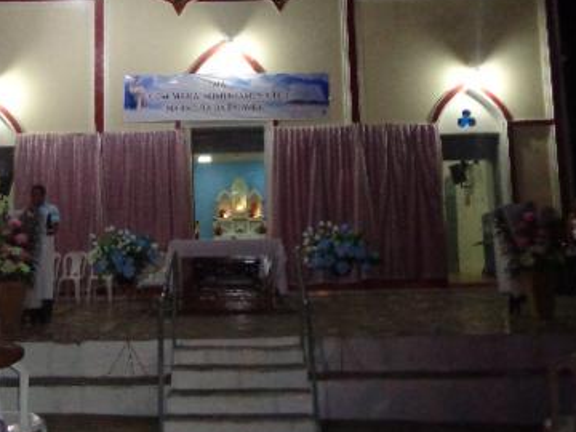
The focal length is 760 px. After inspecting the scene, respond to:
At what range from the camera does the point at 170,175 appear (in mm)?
11215

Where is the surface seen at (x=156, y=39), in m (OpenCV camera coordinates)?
(-2.02, -2.71, 11.43)

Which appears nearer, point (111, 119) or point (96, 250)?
point (96, 250)

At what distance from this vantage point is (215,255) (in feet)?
28.9

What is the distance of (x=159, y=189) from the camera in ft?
36.8

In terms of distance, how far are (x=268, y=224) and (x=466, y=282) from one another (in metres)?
3.05

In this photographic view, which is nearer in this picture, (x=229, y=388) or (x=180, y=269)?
(x=229, y=388)

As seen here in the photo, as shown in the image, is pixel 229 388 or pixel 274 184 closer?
pixel 229 388

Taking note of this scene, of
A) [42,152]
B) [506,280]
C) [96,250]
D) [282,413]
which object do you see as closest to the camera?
[282,413]

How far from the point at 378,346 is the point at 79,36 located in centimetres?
727

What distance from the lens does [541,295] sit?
23.7 ft

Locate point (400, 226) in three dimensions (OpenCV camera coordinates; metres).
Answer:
(1.65, 0.15, 11.30)

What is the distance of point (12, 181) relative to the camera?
37.7 feet

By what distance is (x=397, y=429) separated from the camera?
600cm

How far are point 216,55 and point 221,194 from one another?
2.53m

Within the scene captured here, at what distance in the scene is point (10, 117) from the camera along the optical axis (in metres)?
11.2

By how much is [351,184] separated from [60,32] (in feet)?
16.4

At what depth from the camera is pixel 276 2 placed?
38.0 ft

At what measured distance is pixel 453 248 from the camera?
527 inches

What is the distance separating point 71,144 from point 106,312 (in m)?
3.48

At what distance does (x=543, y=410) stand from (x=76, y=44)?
837 centimetres

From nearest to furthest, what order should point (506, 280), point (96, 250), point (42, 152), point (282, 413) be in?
point (282, 413), point (506, 280), point (96, 250), point (42, 152)

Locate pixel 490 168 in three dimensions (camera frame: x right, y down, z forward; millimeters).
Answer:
(3144, -744, 12012)
